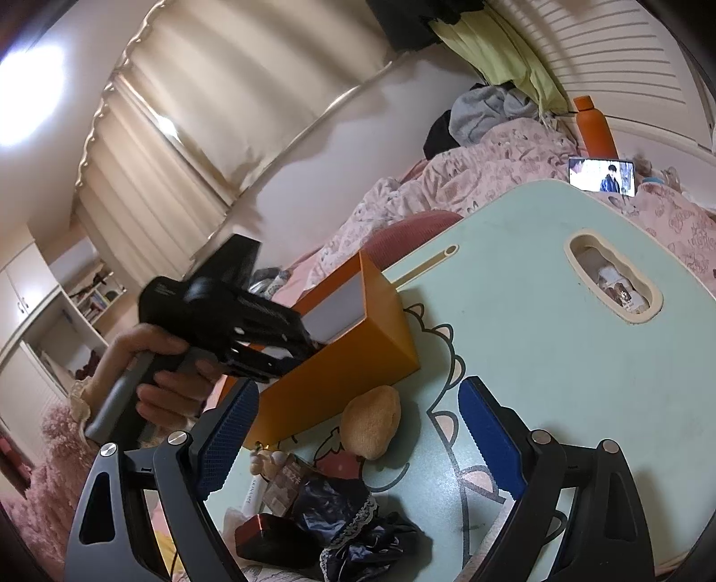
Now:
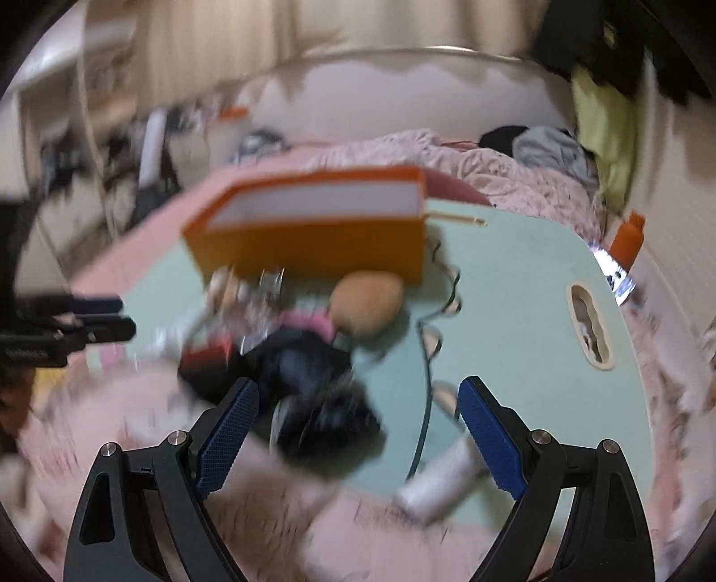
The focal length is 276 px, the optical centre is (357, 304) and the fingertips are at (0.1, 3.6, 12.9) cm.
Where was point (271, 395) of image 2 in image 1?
[316, 545]
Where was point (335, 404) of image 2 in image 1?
[365, 533]
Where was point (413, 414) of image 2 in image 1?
[450, 509]
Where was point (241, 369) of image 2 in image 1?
[289, 532]
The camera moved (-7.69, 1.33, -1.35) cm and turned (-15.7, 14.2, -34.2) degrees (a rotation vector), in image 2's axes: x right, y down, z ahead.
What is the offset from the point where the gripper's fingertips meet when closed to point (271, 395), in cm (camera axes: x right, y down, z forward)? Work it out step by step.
In image 1: (316, 545)
Lens distortion: too large to triangulate
Depth by eye ≈ 14.3 cm
Right of the camera ≈ -4.8 cm
Down from the camera ≈ 5.1 cm
Offset = (right, down, depth) − fingertips = (-4.8, 5.1, 14.3) − (0.1, 3.6, 12.9) = (-4.9, 1.5, 1.4) cm
Between the fingers? maybe
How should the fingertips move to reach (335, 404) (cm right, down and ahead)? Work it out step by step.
In image 1: (365, 533)
Lens distortion: too large to triangulate
Depth by eye ≈ 13.6 cm
Right of the camera ≈ -1.1 cm
Down from the camera ≈ 5.2 cm
Offset = (right, down, depth) − fingertips = (-1.1, 5.2, 13.6) − (0.1, 3.6, 12.9) = (-1.2, 1.6, 0.7) cm
Between the fingers? maybe
